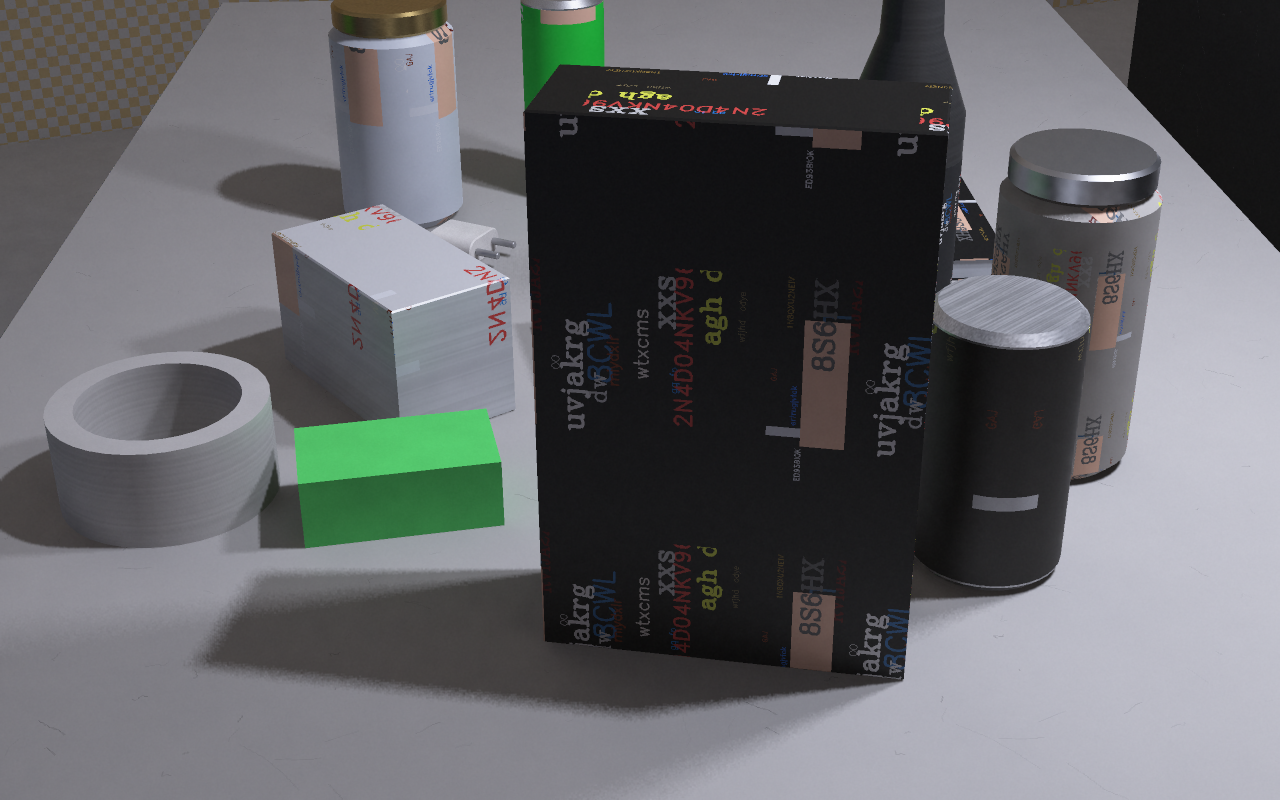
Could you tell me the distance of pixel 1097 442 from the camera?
808 mm

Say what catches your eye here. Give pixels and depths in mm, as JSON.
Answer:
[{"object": "box", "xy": [732, 359], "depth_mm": 632}, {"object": "charger", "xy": [472, 238], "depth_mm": 1046}]

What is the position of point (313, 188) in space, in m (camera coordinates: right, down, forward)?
(-0.221, -0.143, 1.168)

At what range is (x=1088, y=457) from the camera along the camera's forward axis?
2.659 ft

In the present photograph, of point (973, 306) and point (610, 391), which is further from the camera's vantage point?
point (973, 306)

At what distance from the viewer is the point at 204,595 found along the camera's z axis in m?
0.740

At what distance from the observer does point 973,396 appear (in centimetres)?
69.7

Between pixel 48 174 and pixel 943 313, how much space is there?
10.251ft

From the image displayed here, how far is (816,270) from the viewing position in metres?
0.610

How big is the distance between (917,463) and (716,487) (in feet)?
0.252

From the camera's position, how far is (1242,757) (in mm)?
643

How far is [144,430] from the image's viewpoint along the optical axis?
0.840 metres

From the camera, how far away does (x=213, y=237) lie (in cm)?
109.3

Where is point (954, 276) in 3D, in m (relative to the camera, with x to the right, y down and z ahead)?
(0.187, -0.073, 1.028)

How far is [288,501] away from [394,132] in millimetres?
332

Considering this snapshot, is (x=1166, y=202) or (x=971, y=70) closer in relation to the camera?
(x=1166, y=202)

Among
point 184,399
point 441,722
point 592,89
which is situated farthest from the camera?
point 184,399

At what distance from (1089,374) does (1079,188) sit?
0.296ft
